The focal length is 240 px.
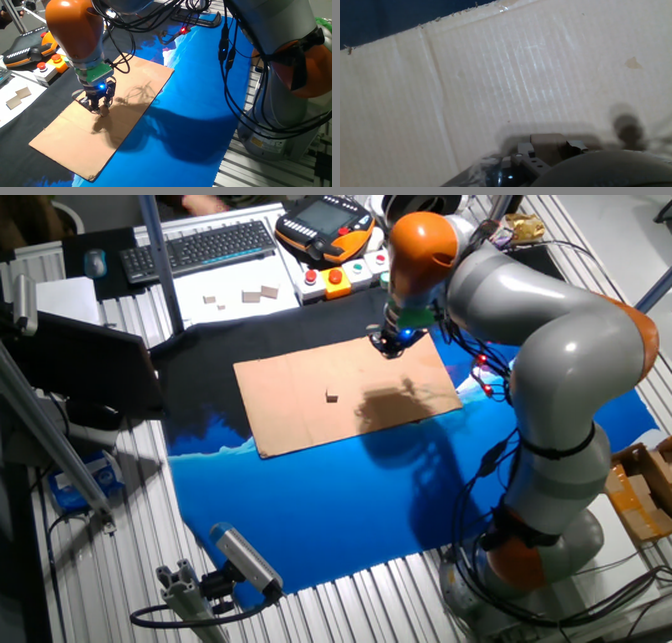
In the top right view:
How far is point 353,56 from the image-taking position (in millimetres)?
250

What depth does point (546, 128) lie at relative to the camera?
241 millimetres

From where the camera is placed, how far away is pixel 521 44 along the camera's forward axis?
0.805 ft

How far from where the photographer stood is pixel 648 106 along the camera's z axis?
0.237 meters

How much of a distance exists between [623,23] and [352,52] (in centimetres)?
27.7

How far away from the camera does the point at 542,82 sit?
0.797 feet

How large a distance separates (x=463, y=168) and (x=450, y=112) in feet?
0.192

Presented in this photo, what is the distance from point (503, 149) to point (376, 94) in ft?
0.459

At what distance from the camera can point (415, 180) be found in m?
0.243

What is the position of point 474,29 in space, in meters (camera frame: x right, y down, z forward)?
(-0.033, -0.066, 0.248)

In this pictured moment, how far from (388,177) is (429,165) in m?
0.042

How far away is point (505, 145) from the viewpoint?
242 millimetres

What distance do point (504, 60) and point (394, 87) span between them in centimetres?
11.5

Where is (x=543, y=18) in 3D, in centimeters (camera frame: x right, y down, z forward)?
(3.9, -7.6, 24.6)

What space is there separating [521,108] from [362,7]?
196mm

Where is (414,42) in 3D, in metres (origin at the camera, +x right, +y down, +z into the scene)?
(-0.094, -0.052, 0.250)

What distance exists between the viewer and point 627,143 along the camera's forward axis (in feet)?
0.777

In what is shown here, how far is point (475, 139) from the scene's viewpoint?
24.3 cm
